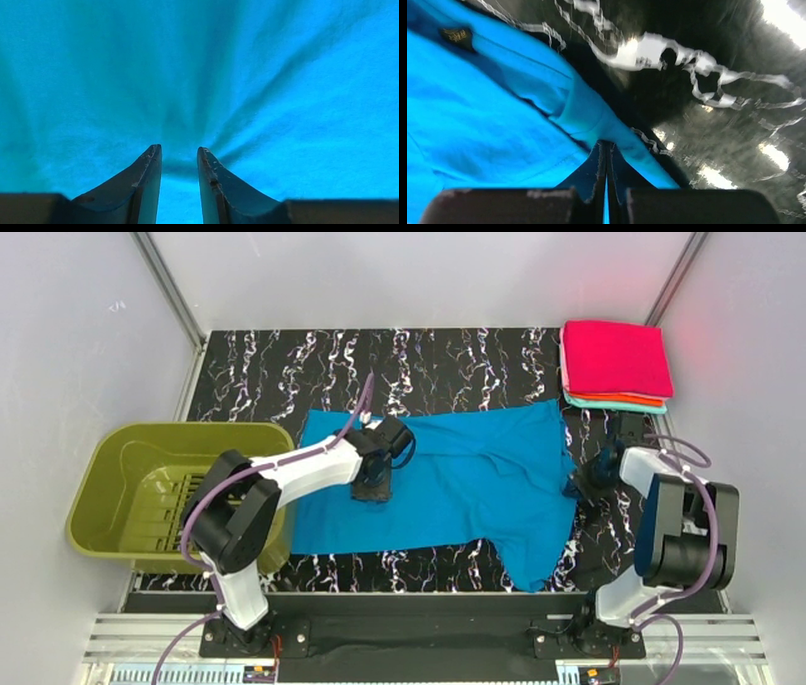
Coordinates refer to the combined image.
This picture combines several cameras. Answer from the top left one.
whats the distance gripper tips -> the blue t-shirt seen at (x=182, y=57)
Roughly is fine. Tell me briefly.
Measured at the fingertips, my distance to the blue t-shirt seen at (x=182, y=57) is 0.05 metres.
